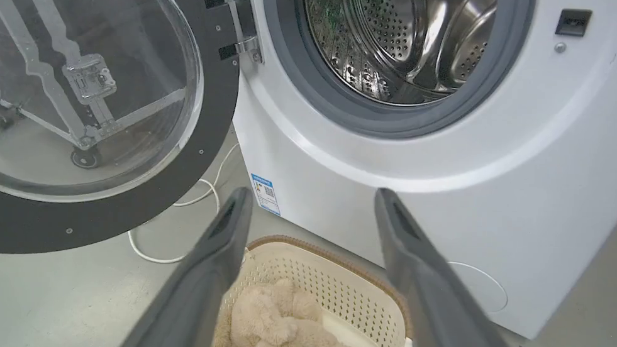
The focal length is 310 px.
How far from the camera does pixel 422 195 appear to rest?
443 millimetres

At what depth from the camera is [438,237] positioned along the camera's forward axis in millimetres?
467

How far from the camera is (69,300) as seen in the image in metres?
0.67

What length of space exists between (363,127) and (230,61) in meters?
0.23

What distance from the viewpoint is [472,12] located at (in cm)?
61.8

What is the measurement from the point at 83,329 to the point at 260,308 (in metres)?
0.43

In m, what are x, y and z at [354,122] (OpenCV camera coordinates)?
(0.070, -0.079, 0.477)

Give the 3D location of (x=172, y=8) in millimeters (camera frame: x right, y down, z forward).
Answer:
(-175, -213, 394)

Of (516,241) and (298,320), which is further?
(298,320)

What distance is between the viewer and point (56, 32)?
32.4 cm

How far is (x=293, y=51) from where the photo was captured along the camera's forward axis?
484mm

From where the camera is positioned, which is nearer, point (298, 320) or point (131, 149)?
point (131, 149)

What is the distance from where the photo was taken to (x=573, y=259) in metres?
0.35

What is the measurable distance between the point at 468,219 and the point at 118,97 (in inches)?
19.05

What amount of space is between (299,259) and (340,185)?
150mm

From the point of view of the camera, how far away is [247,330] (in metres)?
0.47

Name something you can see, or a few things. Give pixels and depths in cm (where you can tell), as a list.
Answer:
- steel drum [400, 25]: 70.7 cm
- door [211, 118]: 49.2 cm
- white cable [163, 261]

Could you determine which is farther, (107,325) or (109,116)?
(107,325)
